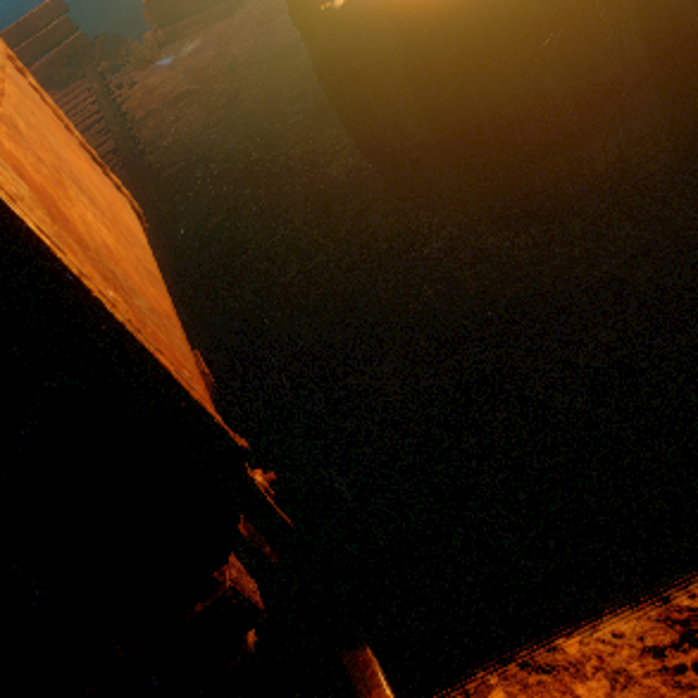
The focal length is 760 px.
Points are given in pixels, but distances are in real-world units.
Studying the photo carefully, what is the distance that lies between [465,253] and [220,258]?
145 centimetres

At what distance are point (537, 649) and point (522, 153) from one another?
1.67 meters

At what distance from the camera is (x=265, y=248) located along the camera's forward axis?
3.88 metres

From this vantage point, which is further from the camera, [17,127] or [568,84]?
[568,84]

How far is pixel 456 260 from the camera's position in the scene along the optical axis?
10.4 feet

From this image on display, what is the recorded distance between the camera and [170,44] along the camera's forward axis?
8.71 metres

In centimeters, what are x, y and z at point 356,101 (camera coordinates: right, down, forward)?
(4, -97, 310)

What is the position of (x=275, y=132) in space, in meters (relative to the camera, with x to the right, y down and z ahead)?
(-0.44, -1.35, 5.02)

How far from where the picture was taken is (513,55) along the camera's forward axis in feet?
7.99

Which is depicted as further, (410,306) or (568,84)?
(410,306)

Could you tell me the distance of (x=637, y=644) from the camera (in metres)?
1.52

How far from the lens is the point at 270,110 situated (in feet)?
18.2

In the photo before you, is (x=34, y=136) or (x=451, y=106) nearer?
(x=34, y=136)

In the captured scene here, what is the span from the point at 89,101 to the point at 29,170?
296 inches

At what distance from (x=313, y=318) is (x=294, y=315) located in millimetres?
107

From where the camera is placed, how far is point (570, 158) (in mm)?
2661

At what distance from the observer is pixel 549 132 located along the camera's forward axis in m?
2.58

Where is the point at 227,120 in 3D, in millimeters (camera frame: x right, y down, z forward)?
(-869, -1674, 5927)

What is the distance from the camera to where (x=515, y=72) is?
8.10ft

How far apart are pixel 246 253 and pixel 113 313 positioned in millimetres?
2598

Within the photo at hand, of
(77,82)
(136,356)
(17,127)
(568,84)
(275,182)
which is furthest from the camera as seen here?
(77,82)

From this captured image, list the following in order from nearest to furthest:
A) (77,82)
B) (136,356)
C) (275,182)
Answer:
(136,356)
(275,182)
(77,82)

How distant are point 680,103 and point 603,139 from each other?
0.89 ft
